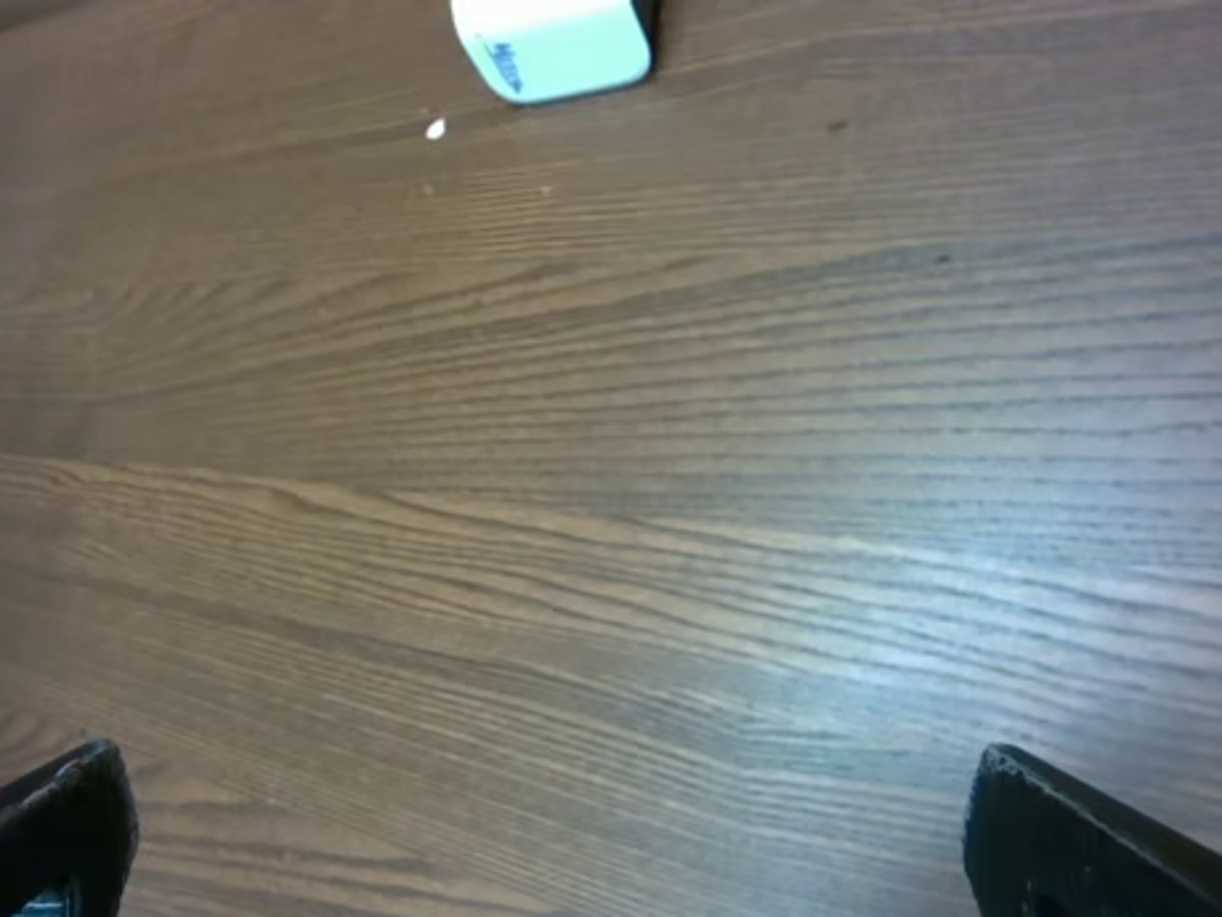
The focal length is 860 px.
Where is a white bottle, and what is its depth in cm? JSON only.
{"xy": [556, 49], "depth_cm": 41.3}
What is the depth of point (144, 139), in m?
0.619
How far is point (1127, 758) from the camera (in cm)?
27.6
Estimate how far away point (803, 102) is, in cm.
38.4
